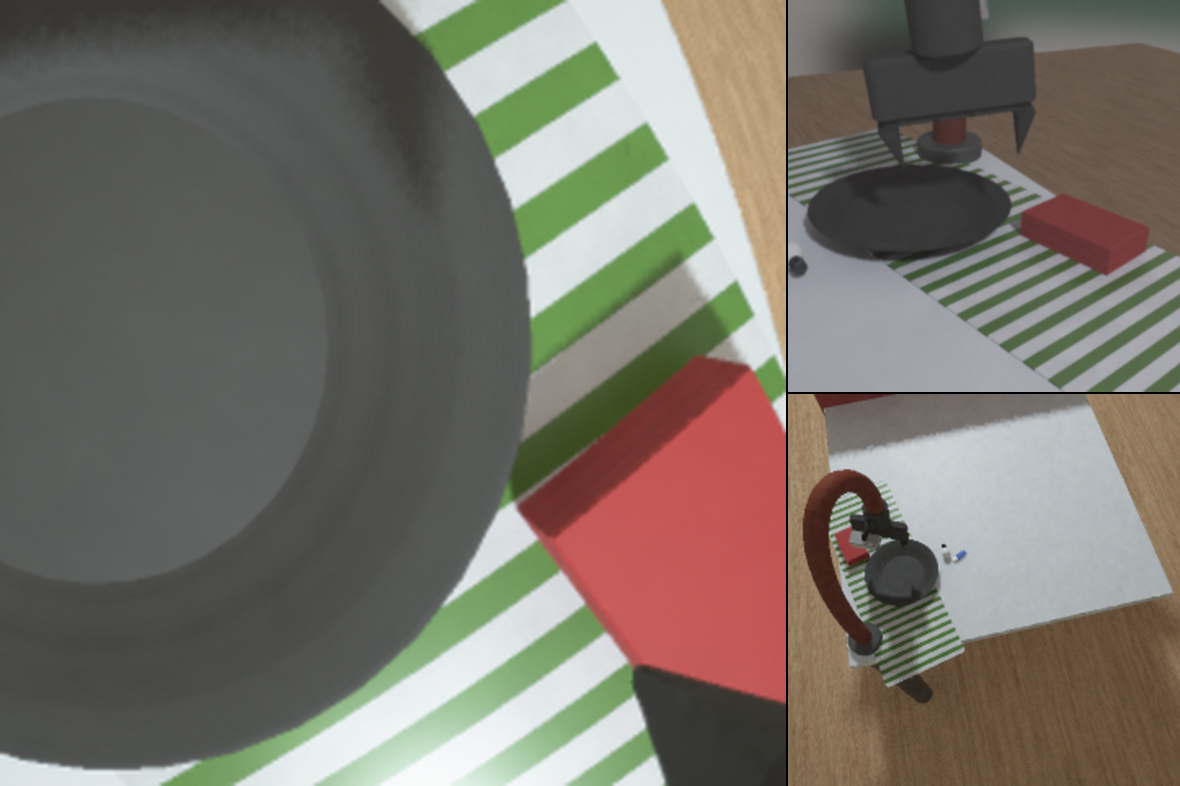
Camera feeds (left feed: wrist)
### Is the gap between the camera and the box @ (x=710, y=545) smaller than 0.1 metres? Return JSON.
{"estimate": false}

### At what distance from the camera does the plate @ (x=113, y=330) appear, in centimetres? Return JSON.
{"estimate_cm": 18.8}

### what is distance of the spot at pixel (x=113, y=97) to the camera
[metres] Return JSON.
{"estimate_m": 0.181}

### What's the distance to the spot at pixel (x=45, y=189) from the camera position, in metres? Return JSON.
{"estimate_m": 0.181}

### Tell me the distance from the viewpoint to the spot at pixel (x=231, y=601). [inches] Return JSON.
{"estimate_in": 7.8}

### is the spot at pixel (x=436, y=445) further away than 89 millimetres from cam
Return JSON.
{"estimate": true}

